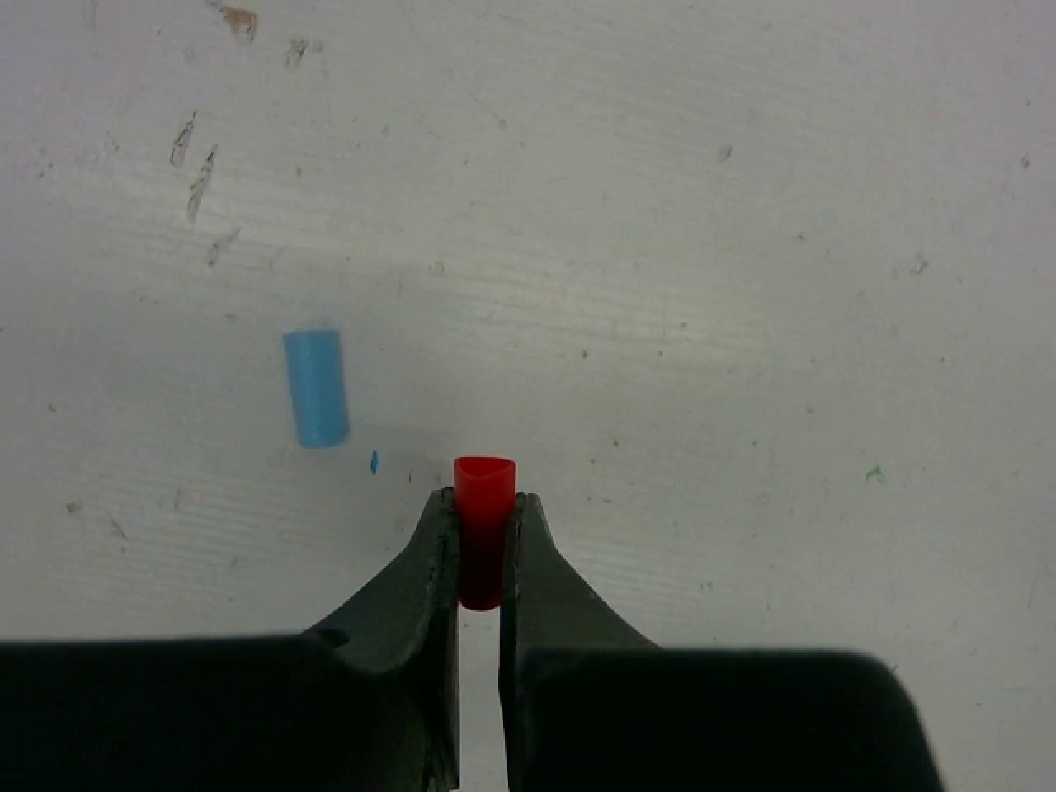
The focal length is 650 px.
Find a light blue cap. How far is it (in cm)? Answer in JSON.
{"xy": [314, 350], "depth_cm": 16.6}
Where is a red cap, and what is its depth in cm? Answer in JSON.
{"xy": [485, 479], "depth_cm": 12.7}
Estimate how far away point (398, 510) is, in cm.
18.1
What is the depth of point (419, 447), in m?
0.180
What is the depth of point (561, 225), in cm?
18.0
